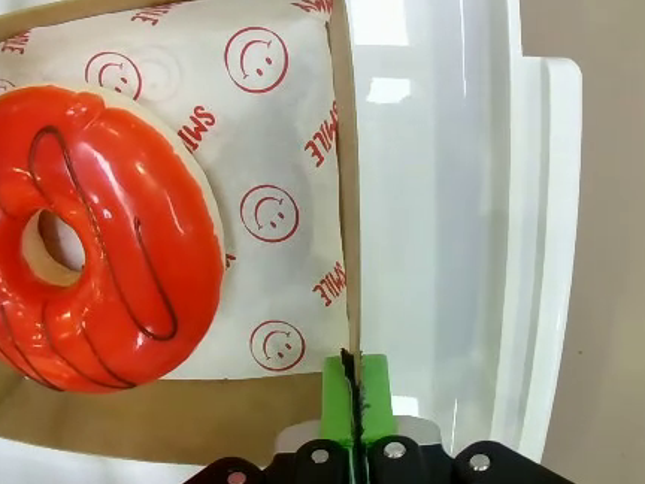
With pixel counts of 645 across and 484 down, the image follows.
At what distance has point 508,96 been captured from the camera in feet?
0.48

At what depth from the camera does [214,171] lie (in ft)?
0.52

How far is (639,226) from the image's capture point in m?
0.17

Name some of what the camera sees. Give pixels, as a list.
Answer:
- red donut [78, 241]
- box wall [347, 226]

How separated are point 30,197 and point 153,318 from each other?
4.7 centimetres

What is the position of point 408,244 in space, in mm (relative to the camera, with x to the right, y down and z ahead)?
(27, 1, 166)

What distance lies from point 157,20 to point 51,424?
14.2 cm

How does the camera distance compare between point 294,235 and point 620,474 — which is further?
point 620,474

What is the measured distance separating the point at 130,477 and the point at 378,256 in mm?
139

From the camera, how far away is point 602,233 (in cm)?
16.9

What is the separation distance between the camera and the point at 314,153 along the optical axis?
157mm

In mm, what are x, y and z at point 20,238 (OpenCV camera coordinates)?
(-88, -1, 141)

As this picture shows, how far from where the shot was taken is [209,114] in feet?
0.50

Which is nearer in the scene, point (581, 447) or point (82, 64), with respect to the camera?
point (82, 64)

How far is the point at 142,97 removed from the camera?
148 millimetres

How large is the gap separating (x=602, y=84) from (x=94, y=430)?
20.6 cm

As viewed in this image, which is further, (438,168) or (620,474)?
(620,474)

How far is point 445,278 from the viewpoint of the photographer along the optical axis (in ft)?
0.55
